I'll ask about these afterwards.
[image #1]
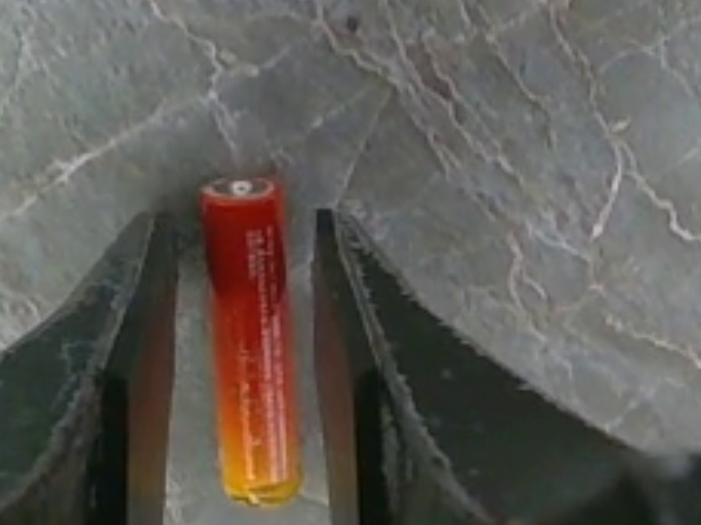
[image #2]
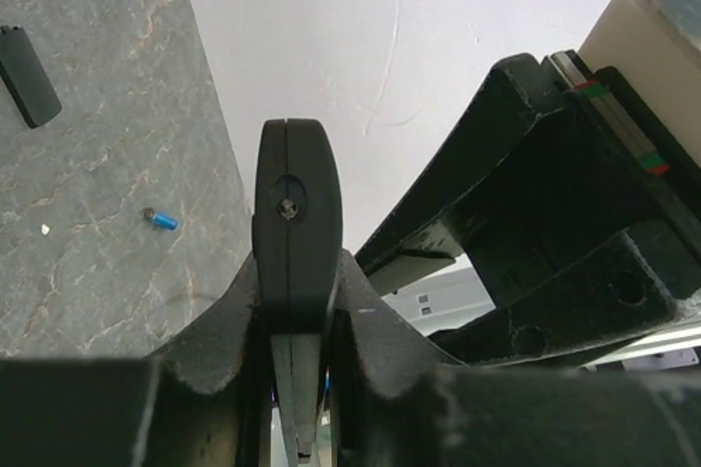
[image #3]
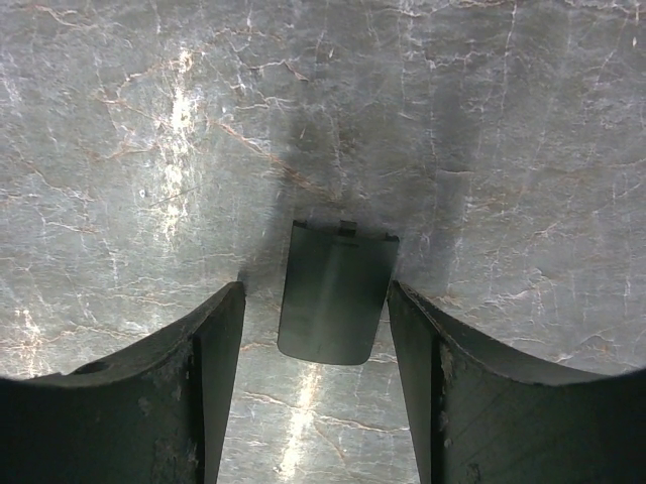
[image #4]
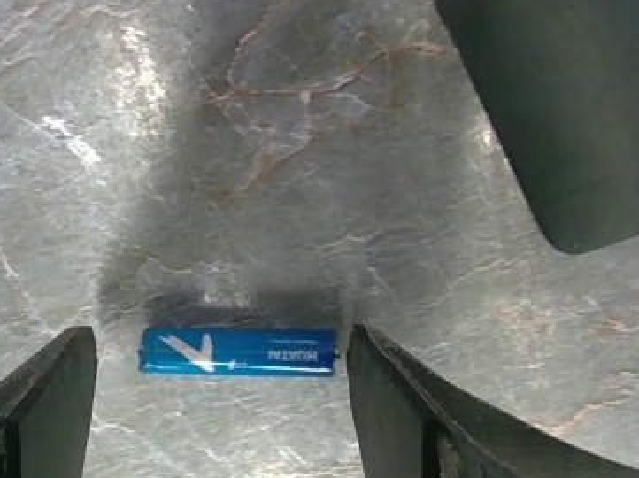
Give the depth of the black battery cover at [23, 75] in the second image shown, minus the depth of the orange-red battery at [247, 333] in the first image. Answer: 0.185 metres
